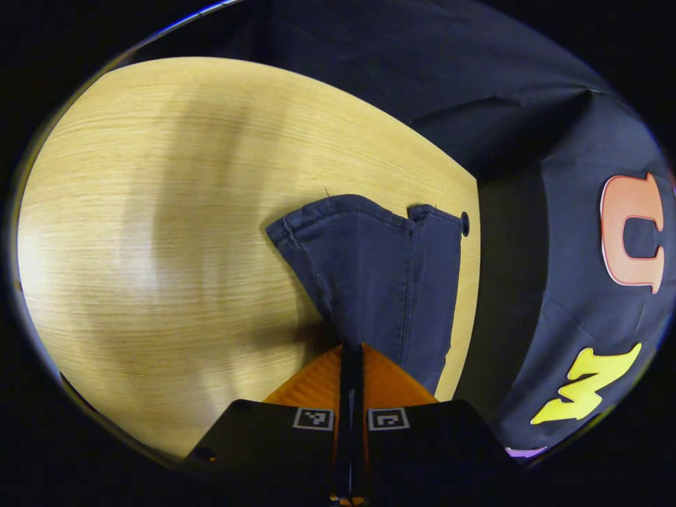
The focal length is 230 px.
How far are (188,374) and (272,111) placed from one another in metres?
0.240

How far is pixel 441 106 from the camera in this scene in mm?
439

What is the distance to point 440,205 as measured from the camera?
332 millimetres

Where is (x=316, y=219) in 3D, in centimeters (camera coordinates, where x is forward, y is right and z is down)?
(17.0, -1.7, -3.0)

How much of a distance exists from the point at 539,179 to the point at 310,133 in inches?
20.13

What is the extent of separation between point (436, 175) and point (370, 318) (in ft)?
0.903

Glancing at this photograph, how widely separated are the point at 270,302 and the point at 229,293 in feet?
0.107

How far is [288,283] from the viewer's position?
0.551ft

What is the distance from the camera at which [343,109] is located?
191 mm

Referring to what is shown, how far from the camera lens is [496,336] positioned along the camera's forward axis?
44.9 centimetres

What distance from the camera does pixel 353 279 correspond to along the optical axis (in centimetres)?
19.3

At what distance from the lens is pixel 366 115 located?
0.213 metres

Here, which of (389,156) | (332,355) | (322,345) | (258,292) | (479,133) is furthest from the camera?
(479,133)

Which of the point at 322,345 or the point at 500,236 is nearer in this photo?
the point at 322,345

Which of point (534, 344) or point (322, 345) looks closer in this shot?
point (322, 345)

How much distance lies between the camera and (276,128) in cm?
15.2

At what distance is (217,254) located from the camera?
0.439ft

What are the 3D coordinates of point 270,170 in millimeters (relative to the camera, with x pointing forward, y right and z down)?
(154, -52, -71)

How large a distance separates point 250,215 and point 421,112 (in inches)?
24.13

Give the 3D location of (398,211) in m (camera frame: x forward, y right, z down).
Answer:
(0.257, 0.072, -0.057)

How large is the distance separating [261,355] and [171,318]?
76 mm

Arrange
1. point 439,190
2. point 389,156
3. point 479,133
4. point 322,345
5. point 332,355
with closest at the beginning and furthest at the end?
point 332,355
point 322,345
point 389,156
point 439,190
point 479,133

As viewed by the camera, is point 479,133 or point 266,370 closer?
point 266,370
